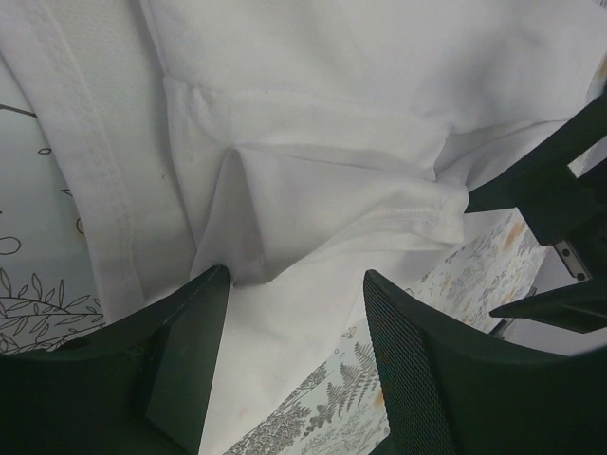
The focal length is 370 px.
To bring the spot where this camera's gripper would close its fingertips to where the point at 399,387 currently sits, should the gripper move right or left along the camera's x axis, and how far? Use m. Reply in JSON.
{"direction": "right", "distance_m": 0.028}

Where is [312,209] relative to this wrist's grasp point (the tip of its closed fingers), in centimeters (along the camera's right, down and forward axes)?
(0.8, -2.6, -0.5)

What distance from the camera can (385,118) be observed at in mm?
192

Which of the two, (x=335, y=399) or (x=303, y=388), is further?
(x=335, y=399)

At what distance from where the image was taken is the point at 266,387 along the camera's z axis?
18.8 cm

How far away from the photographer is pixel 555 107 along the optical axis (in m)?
0.405

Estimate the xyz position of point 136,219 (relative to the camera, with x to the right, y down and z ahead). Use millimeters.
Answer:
(-55, -4, 127)

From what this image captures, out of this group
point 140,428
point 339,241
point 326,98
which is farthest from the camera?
point 339,241

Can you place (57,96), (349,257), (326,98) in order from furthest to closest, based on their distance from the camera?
(349,257) > (326,98) > (57,96)

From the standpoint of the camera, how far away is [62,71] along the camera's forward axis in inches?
3.79

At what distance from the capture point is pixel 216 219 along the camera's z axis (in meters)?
0.138

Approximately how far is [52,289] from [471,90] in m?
0.269

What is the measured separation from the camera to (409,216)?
195 millimetres

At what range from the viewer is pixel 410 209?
191 millimetres

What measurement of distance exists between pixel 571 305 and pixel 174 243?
0.241 meters

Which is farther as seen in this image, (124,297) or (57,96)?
(124,297)

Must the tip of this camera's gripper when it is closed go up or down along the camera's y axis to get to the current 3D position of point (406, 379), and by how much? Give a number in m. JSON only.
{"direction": "down", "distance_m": 0.018}

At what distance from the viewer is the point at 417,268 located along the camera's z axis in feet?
1.020

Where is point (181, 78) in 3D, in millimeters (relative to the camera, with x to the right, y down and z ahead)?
(-35, -46, 112)

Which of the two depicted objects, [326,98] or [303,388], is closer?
[326,98]

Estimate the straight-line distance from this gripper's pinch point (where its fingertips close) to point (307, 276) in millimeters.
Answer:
45

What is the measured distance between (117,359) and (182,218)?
0.272 feet

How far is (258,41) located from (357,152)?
78 millimetres

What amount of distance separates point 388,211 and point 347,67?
70 mm

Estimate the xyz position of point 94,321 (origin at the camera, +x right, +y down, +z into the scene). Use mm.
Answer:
(-71, 32, 131)

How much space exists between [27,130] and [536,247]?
2.638 feet

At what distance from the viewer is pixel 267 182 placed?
0.132 metres
